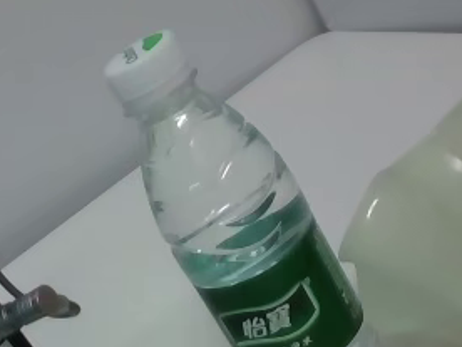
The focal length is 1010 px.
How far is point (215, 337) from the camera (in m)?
0.556
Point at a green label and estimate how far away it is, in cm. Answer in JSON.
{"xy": [292, 317], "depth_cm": 41.8}
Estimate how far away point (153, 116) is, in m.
0.394
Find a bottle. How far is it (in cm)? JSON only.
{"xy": [240, 228], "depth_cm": 40.2}
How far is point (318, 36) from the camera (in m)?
0.860
